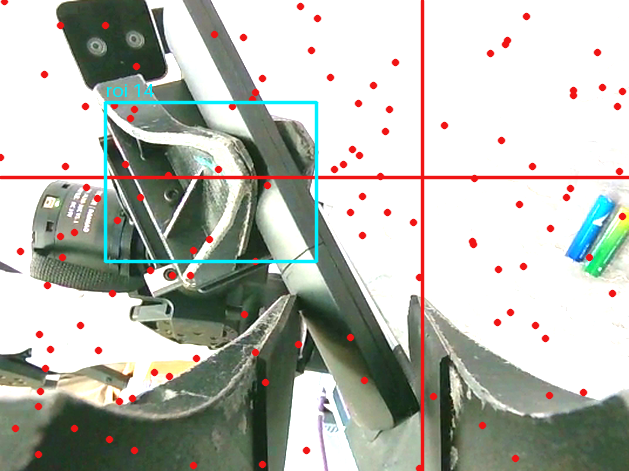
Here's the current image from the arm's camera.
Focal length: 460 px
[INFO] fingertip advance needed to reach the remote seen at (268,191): 20 mm
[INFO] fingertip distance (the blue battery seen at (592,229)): 196 mm
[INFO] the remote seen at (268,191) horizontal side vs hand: left
